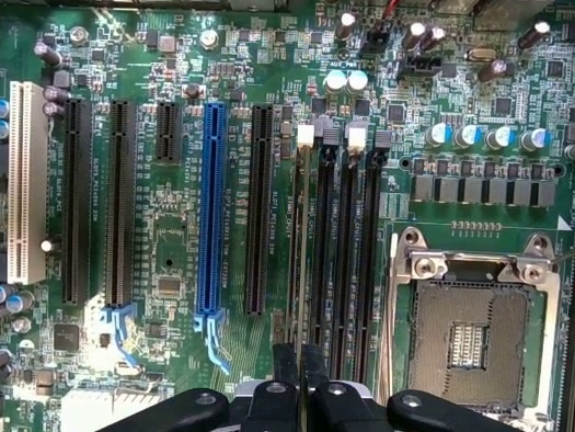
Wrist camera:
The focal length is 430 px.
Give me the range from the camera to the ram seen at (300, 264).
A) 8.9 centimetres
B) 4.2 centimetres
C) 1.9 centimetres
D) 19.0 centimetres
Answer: D
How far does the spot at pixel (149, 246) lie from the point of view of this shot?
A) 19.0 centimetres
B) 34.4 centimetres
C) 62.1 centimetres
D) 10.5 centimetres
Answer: A
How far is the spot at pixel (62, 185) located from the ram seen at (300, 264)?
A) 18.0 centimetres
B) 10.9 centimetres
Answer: B
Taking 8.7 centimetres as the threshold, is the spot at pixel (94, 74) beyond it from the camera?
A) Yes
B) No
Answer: A
